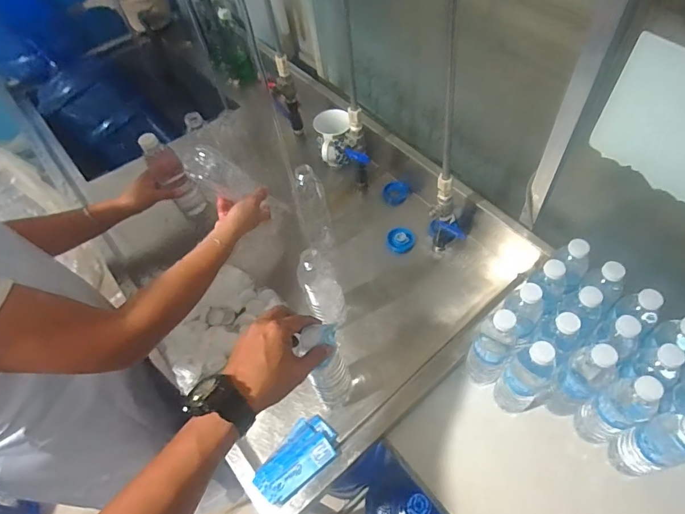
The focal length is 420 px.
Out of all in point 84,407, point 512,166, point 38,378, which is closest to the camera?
point 38,378

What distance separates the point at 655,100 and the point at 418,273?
0.505 meters

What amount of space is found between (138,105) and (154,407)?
96.1cm

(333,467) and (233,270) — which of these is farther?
(233,270)

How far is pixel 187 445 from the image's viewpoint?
1.414 ft

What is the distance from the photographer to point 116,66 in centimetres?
127.2

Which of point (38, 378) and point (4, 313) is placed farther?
point (38, 378)

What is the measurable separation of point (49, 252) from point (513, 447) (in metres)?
0.915

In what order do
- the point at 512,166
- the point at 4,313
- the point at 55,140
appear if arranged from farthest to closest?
the point at 55,140 > the point at 512,166 > the point at 4,313

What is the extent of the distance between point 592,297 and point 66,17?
1665 mm

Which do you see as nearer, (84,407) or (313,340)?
(313,340)

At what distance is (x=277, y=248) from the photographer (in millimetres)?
932

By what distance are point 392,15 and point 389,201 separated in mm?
402

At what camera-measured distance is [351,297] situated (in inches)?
33.09

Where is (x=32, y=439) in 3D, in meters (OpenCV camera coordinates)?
(-0.463, 0.275, 0.688)

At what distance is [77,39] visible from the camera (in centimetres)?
145.9

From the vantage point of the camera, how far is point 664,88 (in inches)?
18.79

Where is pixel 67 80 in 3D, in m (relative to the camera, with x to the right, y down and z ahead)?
(-0.764, -0.495, 1.271)

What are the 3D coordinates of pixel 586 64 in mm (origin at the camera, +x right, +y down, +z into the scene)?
(320, -252, 525)

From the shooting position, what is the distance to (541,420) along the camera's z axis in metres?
0.710

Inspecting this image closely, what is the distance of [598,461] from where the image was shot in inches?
26.83

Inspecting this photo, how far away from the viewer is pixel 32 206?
133.9 centimetres

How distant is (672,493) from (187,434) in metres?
0.761
